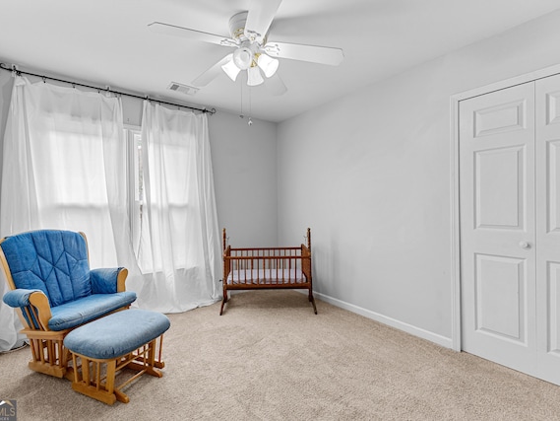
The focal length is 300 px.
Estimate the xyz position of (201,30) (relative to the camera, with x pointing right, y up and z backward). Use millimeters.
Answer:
(-560, 1274, -2113)

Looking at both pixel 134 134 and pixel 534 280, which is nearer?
pixel 534 280

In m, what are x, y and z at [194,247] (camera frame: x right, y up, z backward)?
(-1.04, -0.46, -3.62)

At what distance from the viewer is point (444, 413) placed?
174cm

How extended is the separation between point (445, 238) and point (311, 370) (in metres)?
1.55

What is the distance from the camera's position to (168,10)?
1.89 m

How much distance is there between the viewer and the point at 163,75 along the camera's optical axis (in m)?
2.87

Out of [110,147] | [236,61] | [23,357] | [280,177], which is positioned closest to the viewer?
[236,61]

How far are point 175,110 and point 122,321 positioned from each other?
2.50m

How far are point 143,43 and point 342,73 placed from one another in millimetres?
1755

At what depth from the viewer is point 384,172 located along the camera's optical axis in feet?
10.1

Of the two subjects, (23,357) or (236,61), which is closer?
(236,61)

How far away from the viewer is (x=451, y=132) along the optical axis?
2535mm

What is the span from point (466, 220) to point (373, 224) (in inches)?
34.4

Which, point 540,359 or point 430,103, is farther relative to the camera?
point 430,103

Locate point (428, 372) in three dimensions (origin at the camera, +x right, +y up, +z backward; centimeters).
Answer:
(105, -114, -217)

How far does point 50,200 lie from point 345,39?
2.89 metres

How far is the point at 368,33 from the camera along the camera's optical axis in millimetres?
2236

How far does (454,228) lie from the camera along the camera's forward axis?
2536 millimetres

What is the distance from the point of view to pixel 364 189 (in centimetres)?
327

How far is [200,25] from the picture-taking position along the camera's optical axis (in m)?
2.05

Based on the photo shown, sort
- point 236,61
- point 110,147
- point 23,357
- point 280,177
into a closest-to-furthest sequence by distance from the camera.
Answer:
point 236,61, point 23,357, point 110,147, point 280,177

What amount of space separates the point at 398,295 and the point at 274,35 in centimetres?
253
